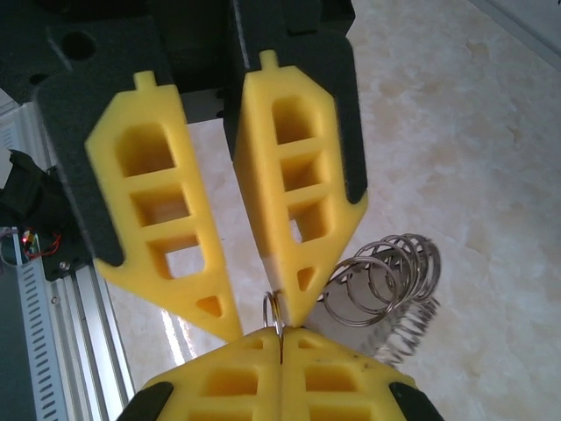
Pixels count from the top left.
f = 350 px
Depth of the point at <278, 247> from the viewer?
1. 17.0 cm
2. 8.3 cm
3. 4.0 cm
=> 2
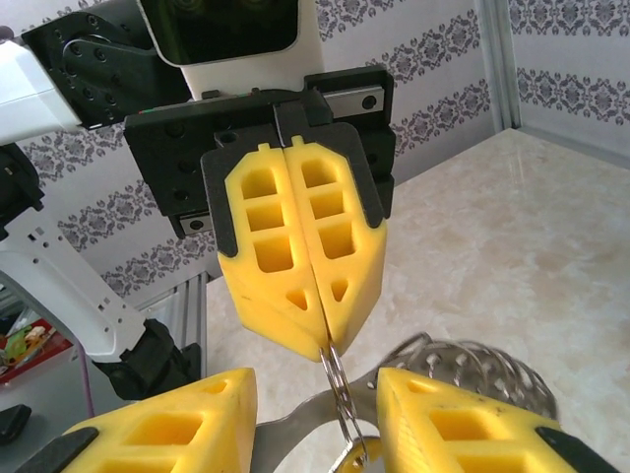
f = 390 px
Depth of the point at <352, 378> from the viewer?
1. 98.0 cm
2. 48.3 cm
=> 2
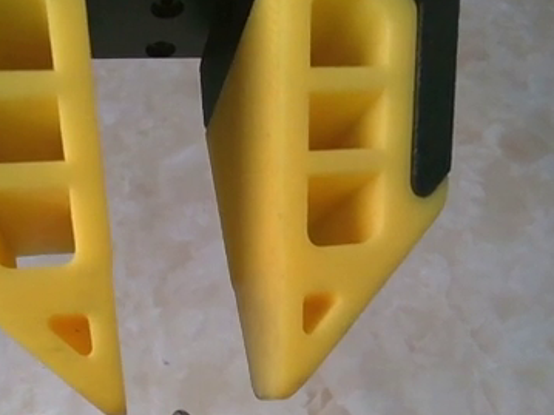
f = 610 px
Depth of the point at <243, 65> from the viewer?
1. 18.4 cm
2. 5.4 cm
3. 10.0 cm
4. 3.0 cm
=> 3
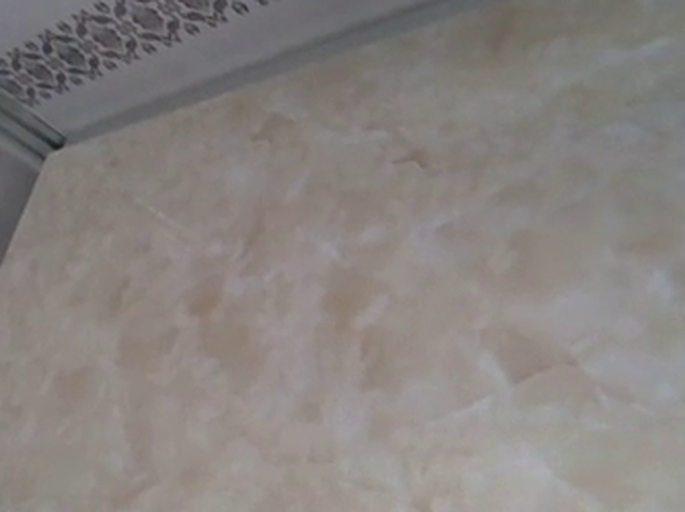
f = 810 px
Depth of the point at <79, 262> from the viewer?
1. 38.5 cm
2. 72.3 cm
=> 2
